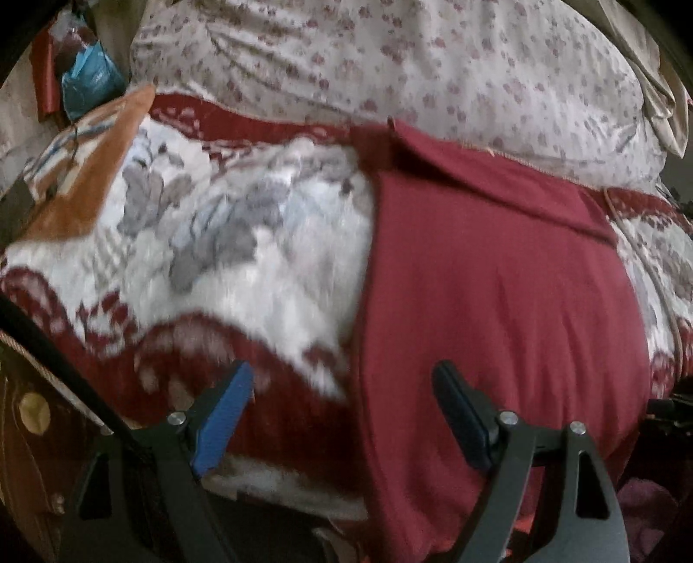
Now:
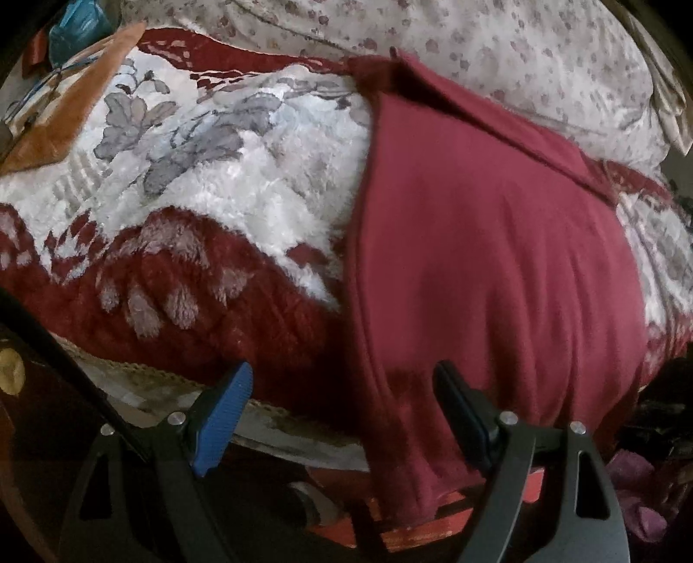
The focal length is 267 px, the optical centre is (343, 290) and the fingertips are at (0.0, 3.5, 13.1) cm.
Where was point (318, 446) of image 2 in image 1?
[334, 501]
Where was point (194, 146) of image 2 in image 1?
[213, 241]
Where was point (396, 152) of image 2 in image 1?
[395, 245]
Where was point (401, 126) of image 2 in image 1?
[401, 212]
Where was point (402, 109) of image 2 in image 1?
[401, 191]
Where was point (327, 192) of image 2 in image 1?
[335, 292]
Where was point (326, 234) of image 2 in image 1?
[335, 333]
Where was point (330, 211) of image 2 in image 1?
[337, 311]
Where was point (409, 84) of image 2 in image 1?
[408, 161]
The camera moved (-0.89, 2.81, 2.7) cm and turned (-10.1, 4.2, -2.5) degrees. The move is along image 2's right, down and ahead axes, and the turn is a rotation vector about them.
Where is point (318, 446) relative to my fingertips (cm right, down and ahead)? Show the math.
In image 1: (334, 501)
Lens distortion: too large to triangulate
Depth ≈ 13.7 cm
Right of the camera ≈ -1.4 cm
Down from the camera ≈ 9.2 cm
Offset = (right, down, depth) − fingertips = (-1.4, 9.2, 13.7) − (0.0, 3.5, 13.1) = (-1.4, 5.7, 0.6) cm
Would the fingertips close on that exact spot? no
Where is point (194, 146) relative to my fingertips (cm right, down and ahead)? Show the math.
In image 1: (213, 241)
Lens distortion: too large to triangulate
Depth ≈ 15.5 cm
Right of the camera ≈ -11.1 cm
Down from the camera ≈ -10.8 cm
Offset = (right, down, depth) − fingertips = (-11.1, -10.8, 15.5) − (0.0, 3.5, 13.1) = (-11.1, -14.3, 2.4) cm
Would the fingertips close on that exact spot? no
